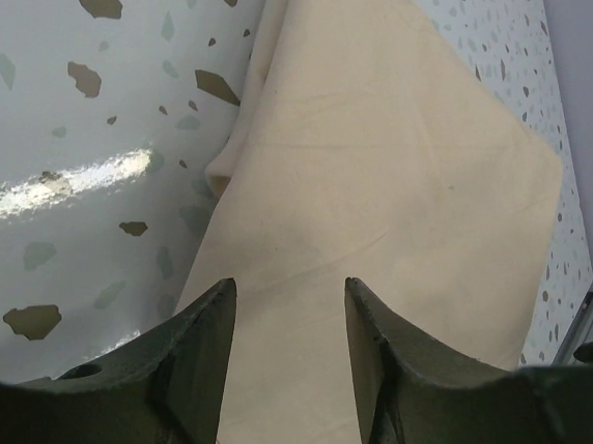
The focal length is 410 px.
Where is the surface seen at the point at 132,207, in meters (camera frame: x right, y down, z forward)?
(-0.079, -0.007, 0.198)

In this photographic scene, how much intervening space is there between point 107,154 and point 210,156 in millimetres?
54

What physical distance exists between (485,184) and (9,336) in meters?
0.29

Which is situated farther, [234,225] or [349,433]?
[349,433]

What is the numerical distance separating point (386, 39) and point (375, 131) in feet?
0.19

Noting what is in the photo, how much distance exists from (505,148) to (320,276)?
0.653 ft

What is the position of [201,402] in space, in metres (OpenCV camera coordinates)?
(-0.022, 0.042, 0.096)

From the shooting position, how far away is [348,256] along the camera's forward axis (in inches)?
8.17

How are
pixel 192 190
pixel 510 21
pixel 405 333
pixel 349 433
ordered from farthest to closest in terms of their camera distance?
pixel 510 21 > pixel 349 433 > pixel 192 190 > pixel 405 333

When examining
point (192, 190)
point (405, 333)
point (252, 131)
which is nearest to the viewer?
point (405, 333)

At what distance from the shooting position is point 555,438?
1.20 inches

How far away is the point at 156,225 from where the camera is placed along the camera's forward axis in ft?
0.67

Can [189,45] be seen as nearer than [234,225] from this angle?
No

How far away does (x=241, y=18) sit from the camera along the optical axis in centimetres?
24.3

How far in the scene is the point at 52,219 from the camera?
177 millimetres

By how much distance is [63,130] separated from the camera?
18.1cm

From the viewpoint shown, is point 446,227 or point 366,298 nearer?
point 366,298

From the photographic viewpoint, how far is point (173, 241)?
0.21 metres

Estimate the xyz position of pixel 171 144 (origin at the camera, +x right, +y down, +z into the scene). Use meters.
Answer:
(-0.065, -0.041, 0.212)

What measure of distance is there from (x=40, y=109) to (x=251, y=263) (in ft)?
0.37

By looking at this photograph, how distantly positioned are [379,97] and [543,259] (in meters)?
0.21

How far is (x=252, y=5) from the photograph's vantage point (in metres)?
0.25

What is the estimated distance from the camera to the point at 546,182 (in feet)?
1.08
